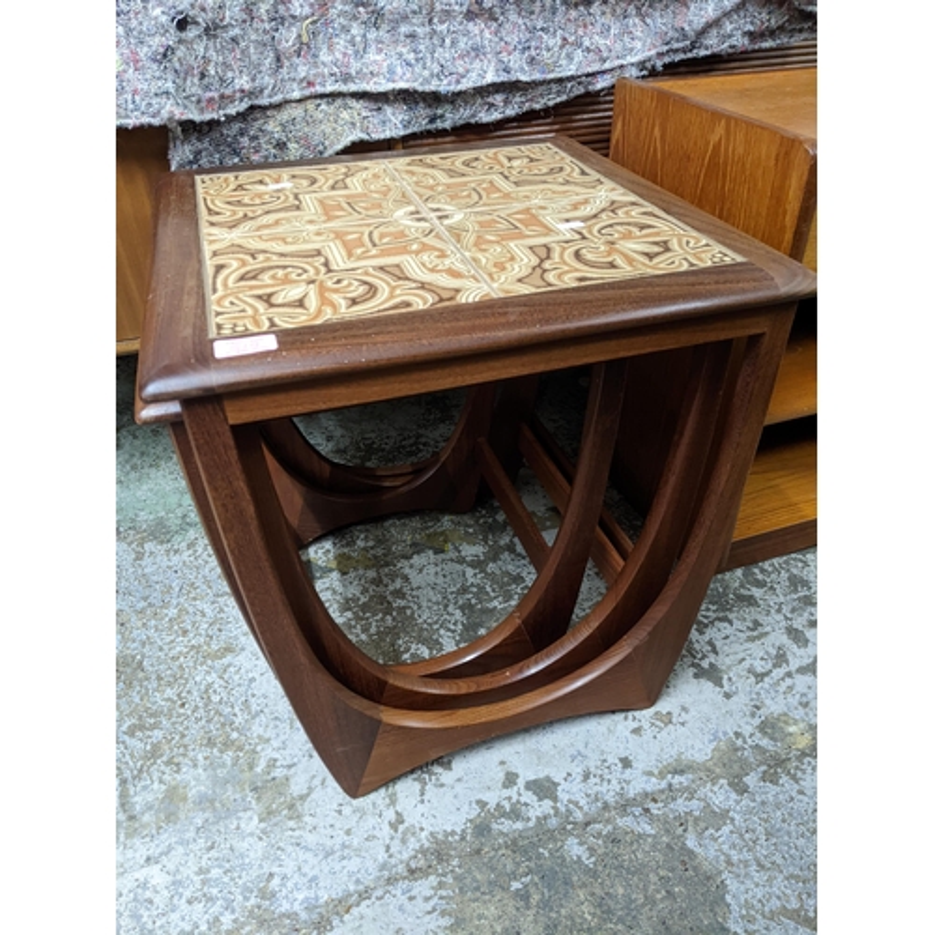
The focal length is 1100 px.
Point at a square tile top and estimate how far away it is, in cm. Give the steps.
Pixel: (425, 236)
Opposite edges: (204, 247), (743, 258)
Size in pixels = √((743 − 204)² + (258 − 247)²) = 539 px
Physical size ≈ 43.6 cm
Depth = focal length × physical size ÷ size in pixels = 1100 × 43.6 ÷ 539 = 89.0 cm
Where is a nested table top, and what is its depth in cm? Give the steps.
Pixel: (425, 260)
Opposite edges: (156, 283), (795, 266)
Size in pixels = √((795 − 156)² + (283 − 266)²) = 639 px
Physical size ≈ 49.2 cm
Depth = focal length × physical size ÷ size in pixels = 1100 × 49.2 ÷ 639 = 84.7 cm
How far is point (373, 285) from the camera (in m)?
0.809
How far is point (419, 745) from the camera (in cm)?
101.0
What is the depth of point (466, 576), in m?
1.255
